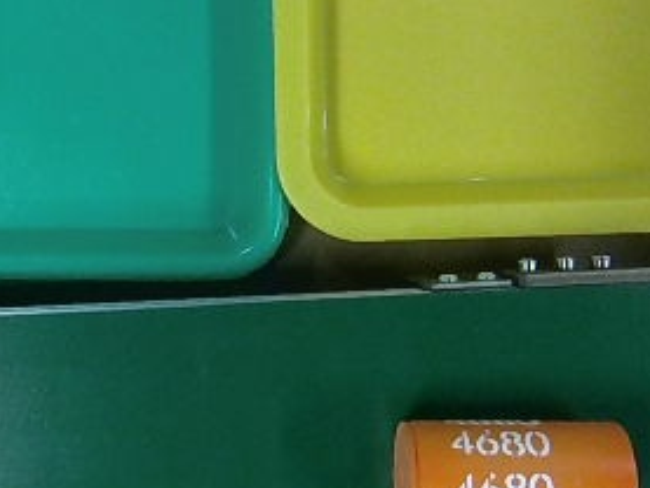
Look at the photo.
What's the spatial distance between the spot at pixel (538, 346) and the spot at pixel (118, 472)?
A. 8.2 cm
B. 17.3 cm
B.
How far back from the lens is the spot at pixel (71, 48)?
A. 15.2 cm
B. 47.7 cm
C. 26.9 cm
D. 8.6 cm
B.
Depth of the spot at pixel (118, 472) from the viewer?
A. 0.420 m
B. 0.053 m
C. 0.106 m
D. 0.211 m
A.
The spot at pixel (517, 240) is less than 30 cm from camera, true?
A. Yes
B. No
B.
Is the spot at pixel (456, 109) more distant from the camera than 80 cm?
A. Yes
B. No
B.
